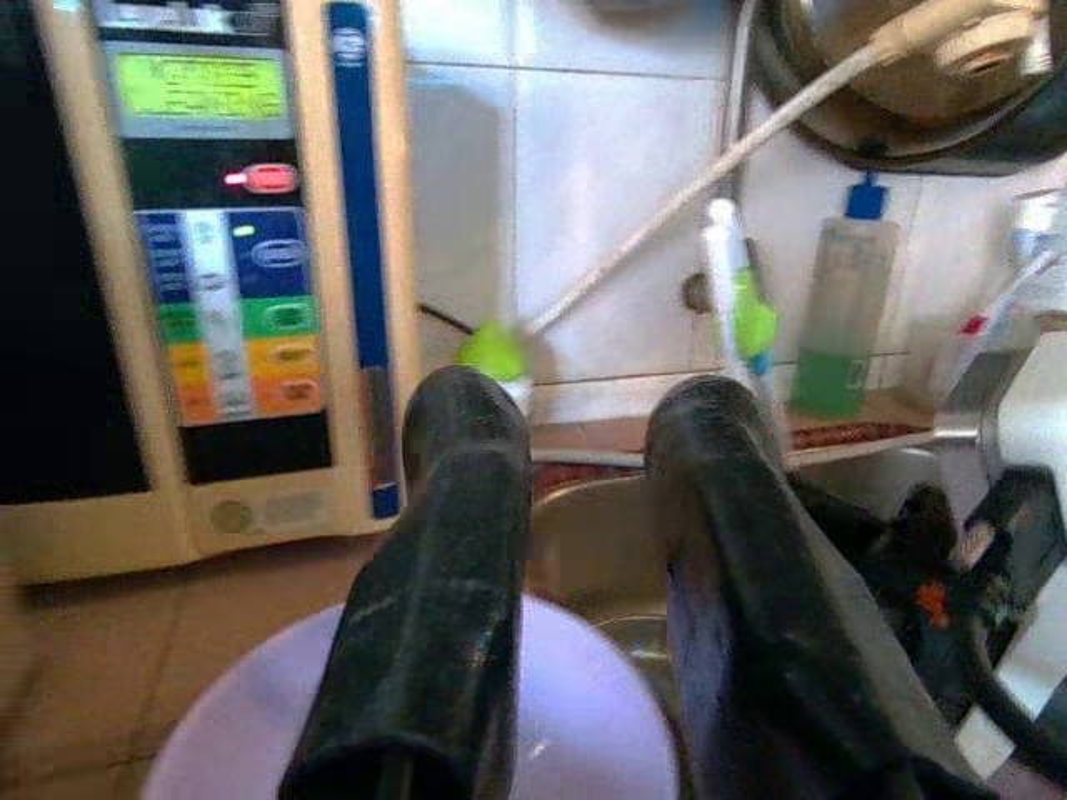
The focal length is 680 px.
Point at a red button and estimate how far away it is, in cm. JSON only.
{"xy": [269, 179], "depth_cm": 29.5}
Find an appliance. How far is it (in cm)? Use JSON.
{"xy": [212, 350], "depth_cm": 31.1}
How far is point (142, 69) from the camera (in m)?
0.265
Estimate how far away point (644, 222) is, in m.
0.539
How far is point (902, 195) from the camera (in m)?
0.601
